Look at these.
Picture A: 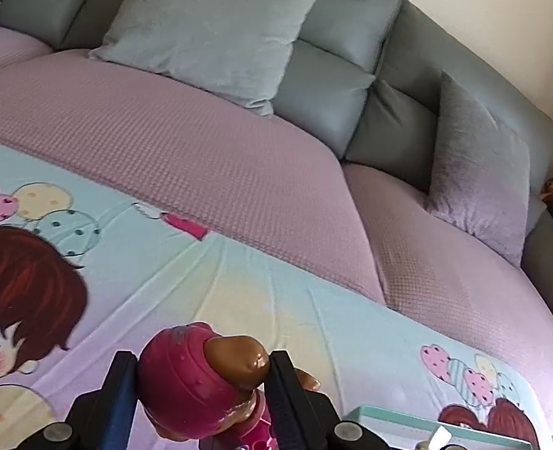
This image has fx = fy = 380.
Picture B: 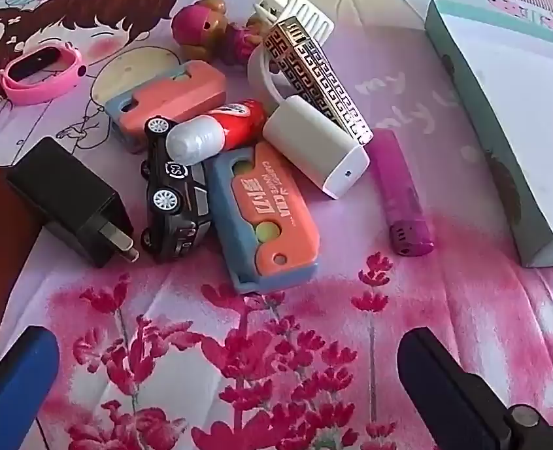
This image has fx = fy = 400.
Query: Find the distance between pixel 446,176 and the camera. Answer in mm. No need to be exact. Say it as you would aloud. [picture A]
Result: Eight hundred fifty-two millimetres
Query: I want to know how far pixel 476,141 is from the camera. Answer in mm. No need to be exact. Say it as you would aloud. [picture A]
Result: Eight hundred sixty-eight millimetres
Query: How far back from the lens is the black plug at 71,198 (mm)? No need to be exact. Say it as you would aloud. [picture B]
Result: One hundred forty-nine millimetres
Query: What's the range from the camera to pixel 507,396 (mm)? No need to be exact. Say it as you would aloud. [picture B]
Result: One hundred forty-six millimetres
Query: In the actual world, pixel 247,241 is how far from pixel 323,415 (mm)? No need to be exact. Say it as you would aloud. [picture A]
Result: Three hundred sixty millimetres
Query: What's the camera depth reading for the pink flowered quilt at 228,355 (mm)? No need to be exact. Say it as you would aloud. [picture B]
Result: One hundred fifty-two millimetres
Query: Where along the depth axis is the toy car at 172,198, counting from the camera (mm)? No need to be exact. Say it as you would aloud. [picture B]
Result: One hundred sixty millimetres
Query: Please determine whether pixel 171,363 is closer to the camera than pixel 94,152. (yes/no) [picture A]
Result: Yes
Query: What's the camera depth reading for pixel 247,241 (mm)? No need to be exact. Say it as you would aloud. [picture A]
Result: Four hundred thirty-eight millimetres
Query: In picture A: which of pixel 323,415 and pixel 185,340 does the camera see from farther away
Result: Pixel 185,340
